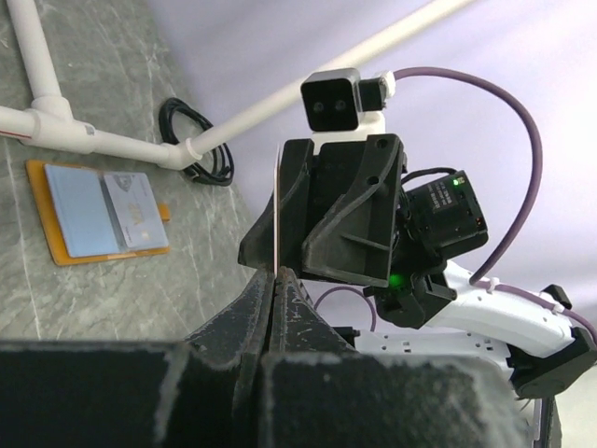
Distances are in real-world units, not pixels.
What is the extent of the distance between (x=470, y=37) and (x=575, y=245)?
389 mm

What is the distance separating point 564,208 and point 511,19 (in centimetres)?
31.8

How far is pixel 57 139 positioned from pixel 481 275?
0.444 meters

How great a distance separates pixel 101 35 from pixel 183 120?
0.546 feet

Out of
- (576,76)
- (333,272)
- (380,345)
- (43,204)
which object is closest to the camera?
(333,272)

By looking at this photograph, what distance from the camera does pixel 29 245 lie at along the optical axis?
13.62 inches

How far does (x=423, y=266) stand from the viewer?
1.198ft

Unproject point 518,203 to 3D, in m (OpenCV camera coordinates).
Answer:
(0.376, -0.036, 0.688)

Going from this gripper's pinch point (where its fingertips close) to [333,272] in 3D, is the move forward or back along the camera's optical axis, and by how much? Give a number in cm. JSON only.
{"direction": "forward", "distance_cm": 6.7}

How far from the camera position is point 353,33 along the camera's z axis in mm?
683

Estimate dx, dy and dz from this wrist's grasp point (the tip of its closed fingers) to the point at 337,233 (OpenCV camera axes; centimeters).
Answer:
(2.9, -1.3, 7.5)

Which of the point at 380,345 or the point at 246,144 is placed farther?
the point at 246,144

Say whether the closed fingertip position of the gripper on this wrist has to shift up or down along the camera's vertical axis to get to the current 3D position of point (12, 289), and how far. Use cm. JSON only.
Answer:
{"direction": "down", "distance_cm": 3.5}

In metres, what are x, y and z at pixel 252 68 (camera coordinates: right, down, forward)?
(-0.085, -0.286, 0.740)

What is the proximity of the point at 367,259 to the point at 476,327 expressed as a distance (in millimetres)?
239

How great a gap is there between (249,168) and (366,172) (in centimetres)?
56.3

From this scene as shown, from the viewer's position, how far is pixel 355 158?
0.939 ft

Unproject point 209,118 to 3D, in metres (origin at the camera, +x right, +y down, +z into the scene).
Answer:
(-0.174, -0.207, 0.786)

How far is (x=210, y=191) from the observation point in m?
0.658

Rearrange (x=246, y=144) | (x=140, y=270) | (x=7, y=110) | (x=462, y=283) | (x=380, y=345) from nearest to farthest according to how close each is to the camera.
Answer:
(x=7, y=110) → (x=462, y=283) → (x=140, y=270) → (x=380, y=345) → (x=246, y=144)

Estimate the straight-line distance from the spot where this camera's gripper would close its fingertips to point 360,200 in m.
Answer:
0.105

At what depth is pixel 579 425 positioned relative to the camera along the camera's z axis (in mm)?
791

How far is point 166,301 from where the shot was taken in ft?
1.544

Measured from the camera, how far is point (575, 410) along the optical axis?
30.99 inches

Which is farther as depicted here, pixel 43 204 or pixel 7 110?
pixel 43 204

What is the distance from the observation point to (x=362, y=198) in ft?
0.787

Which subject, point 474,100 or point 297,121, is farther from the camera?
point 297,121
